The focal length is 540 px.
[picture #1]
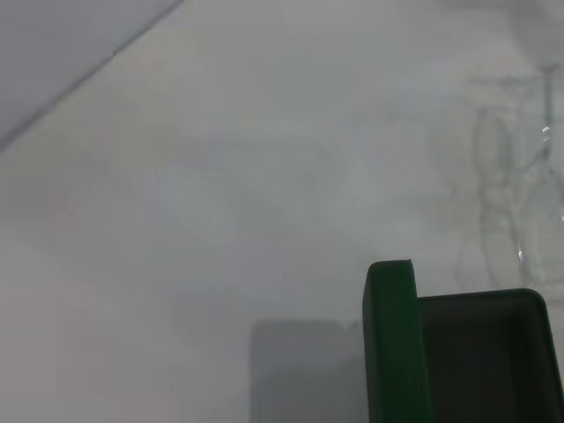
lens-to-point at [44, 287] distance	282 mm.
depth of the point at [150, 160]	323 mm.
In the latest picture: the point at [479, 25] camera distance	409 mm.
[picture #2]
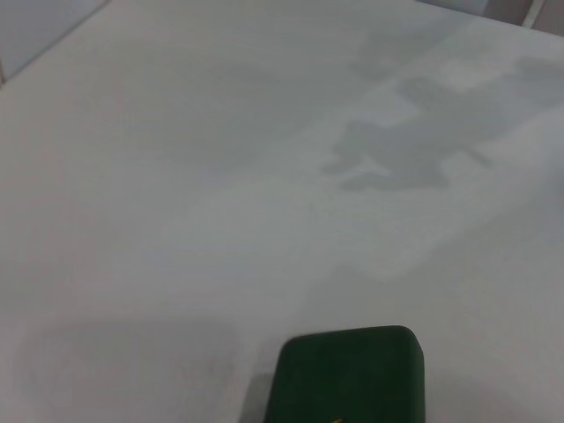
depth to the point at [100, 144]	384 mm.
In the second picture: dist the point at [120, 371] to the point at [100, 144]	182 mm.
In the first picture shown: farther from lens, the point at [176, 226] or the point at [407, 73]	The point at [407, 73].
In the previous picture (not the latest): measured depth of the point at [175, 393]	266 mm.
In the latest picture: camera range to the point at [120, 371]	263 mm.
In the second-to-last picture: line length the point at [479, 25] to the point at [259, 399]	318 mm.
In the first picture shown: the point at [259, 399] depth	268 mm.
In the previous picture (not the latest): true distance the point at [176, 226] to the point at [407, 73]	197 mm.
